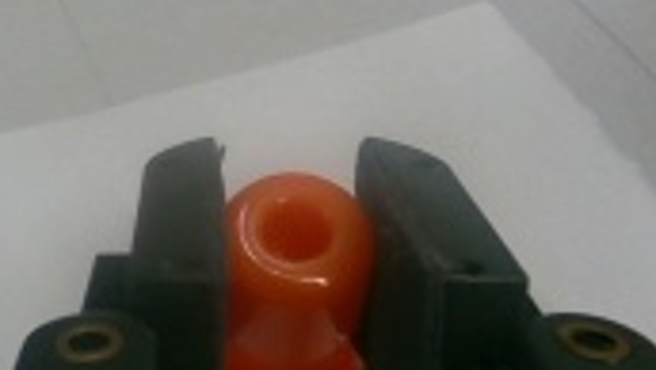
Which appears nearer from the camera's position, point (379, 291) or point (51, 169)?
point (379, 291)

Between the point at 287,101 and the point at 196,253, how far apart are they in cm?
8.0

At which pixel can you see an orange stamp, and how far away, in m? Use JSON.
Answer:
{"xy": [291, 299], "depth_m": 0.080}

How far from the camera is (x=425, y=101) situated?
0.151m

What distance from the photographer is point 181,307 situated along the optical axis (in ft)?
0.225

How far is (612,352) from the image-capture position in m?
0.068

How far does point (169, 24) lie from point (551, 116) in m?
0.072

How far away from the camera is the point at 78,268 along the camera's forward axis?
125 millimetres

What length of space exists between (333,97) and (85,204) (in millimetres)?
48

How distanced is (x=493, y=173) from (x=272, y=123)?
38mm

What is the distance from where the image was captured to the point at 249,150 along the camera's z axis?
0.463 feet

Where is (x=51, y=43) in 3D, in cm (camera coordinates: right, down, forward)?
(-5.3, -2.7, 15.3)

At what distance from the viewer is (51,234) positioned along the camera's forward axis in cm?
12.8

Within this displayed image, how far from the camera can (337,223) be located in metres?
0.082

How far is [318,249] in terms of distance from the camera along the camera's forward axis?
0.083m

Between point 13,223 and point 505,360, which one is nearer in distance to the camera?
point 505,360

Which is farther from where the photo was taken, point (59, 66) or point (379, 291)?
point (59, 66)

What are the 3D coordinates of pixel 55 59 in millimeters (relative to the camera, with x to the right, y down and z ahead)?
(-51, -24, 151)
